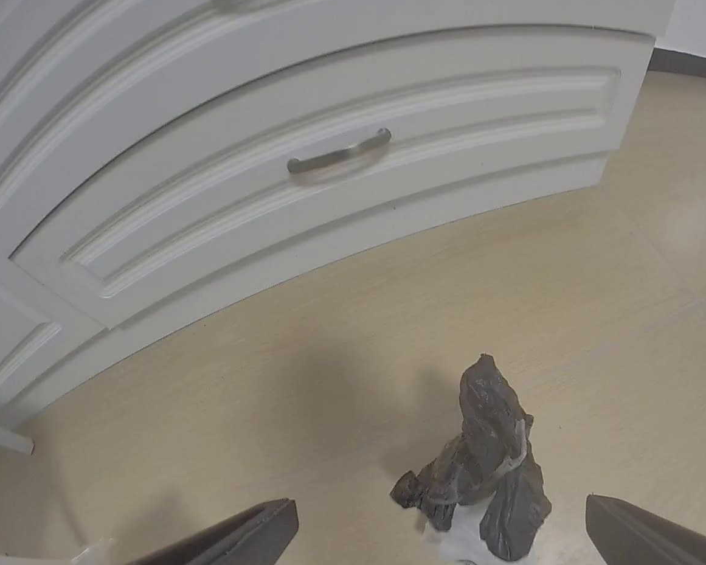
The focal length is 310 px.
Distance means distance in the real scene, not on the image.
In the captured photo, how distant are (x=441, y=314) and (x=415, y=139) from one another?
0.667ft

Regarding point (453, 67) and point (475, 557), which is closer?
point (475, 557)

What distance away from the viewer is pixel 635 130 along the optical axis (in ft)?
1.672

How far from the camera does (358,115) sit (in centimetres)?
30.6

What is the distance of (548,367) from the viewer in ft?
0.965

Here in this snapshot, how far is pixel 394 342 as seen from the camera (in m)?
0.369

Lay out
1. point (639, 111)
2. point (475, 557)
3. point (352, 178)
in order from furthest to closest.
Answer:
1. point (639, 111)
2. point (352, 178)
3. point (475, 557)

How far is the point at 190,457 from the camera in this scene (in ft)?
1.187

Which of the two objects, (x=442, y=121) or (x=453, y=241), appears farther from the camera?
(x=453, y=241)

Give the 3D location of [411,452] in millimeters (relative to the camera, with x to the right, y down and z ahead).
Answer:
(55, 172, 288)

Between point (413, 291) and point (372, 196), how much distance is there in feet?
0.420

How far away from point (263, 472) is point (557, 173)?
564mm

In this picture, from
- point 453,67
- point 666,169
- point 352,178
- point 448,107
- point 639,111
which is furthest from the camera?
point 639,111

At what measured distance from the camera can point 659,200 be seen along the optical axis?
38.7 cm

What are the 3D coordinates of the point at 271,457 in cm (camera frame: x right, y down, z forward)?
(-10.2, 19.2, 33.1)

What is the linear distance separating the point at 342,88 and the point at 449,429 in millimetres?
347

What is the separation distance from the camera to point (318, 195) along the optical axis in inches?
14.41

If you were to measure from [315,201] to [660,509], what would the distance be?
50.9 cm

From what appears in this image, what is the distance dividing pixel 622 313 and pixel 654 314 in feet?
0.164

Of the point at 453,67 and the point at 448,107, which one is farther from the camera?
the point at 448,107

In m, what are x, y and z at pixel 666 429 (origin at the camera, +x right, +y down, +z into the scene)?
(0.332, 0.147, 0.206)

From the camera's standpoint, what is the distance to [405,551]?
23.1 cm

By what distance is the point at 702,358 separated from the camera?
0.230 metres
